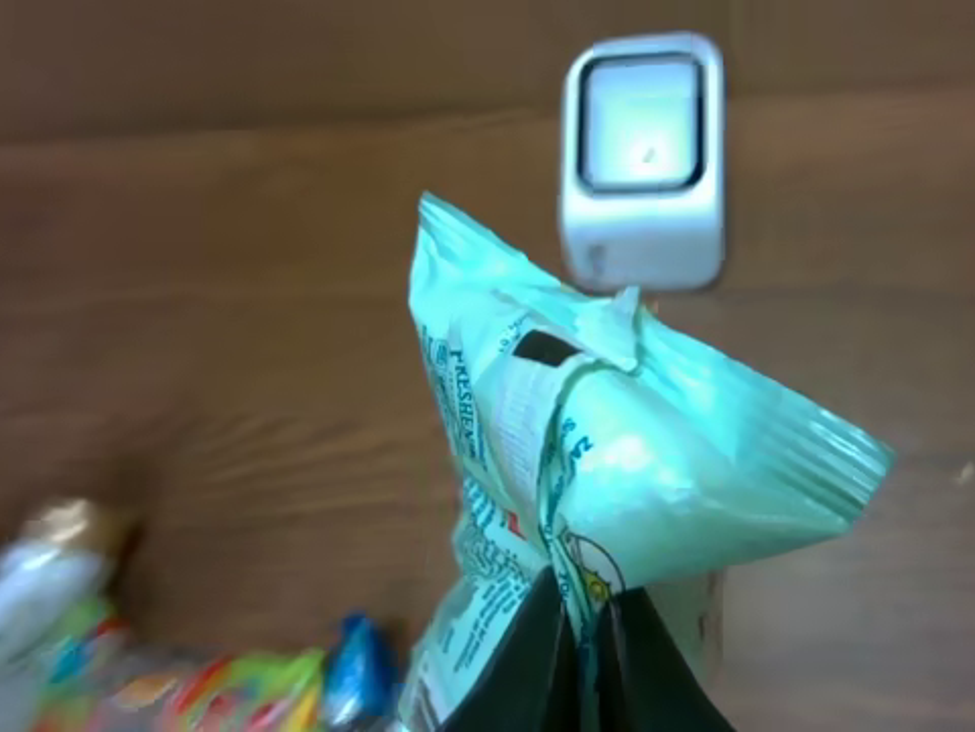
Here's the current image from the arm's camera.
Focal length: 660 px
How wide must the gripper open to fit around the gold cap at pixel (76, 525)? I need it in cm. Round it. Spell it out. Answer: three centimetres
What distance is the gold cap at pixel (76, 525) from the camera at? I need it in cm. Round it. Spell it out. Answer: thirty-six centimetres
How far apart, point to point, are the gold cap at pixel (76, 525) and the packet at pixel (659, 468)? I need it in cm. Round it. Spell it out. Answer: forty-one centimetres
